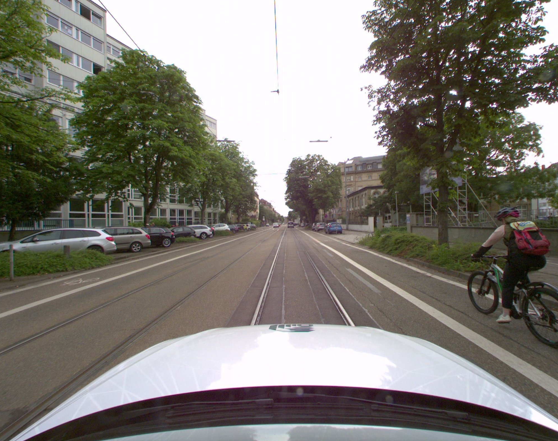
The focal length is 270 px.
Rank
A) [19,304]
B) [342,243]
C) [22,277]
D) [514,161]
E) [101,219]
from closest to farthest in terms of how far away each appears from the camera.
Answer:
[19,304]
[22,277]
[342,243]
[101,219]
[514,161]

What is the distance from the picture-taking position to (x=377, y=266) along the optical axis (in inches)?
361

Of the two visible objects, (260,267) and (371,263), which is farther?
(371,263)

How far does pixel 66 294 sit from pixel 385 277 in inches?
305

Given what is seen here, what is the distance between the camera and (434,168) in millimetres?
9049

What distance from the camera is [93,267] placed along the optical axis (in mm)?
10646

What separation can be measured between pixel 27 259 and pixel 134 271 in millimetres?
3790

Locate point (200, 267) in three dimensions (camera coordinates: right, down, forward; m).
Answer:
(-2.74, 1.62, 9.61)

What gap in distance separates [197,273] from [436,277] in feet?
22.6

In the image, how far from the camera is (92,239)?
1254cm

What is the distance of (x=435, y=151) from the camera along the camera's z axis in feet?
33.2

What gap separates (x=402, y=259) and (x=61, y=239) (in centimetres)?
1426

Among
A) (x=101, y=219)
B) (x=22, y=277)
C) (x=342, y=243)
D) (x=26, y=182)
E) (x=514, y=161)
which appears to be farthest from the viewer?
(x=514, y=161)

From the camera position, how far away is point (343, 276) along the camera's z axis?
7.35m

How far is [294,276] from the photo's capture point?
7.42 meters

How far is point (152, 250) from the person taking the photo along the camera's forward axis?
1719 cm

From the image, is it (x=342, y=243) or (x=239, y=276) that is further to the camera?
(x=342, y=243)

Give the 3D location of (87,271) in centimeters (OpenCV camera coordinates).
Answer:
(-673, 179, 979)

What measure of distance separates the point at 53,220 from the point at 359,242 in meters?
24.2

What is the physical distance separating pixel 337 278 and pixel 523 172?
37.4 m

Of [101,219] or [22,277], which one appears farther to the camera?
[101,219]

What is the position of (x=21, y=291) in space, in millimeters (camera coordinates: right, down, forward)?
(-6385, 1748, 6927)

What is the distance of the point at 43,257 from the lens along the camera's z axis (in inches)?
383
